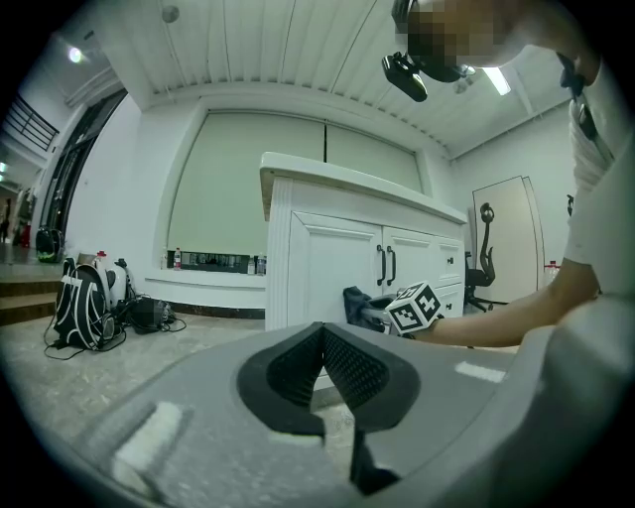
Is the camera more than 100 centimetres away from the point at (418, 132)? yes
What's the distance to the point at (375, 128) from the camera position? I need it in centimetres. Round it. Estimated at 183 centimetres.
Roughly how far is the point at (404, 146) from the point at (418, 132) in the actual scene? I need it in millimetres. I get 399 millimetres.
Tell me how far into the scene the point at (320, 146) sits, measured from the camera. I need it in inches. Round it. Roughly 66 inches.
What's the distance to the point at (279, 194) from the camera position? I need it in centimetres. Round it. That's 34 centimetres.
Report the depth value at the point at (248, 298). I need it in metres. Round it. Around 1.18 metres.
